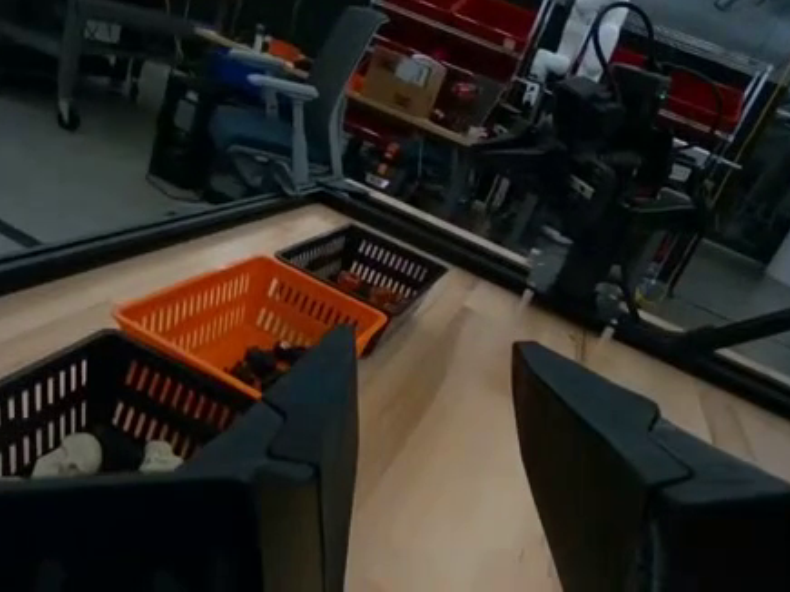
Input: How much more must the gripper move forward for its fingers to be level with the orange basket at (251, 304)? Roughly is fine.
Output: That'd be 13 inches.
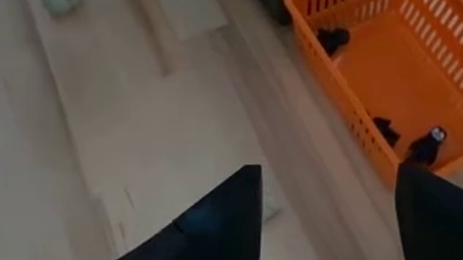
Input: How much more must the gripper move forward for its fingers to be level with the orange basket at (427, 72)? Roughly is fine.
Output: That'd be 10 inches.
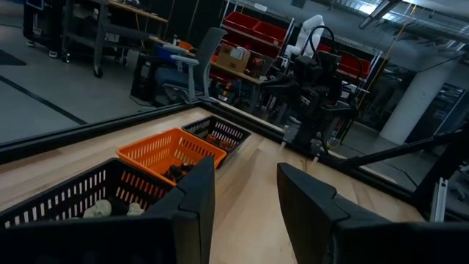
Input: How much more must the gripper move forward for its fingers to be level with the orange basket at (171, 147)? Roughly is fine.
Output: That'd be 13 inches.
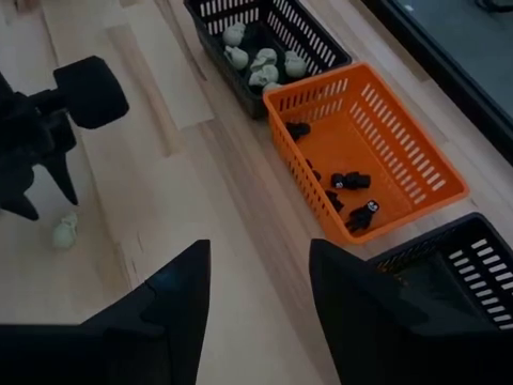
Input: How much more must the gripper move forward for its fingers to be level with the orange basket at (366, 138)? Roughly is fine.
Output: That'd be 10 inches.
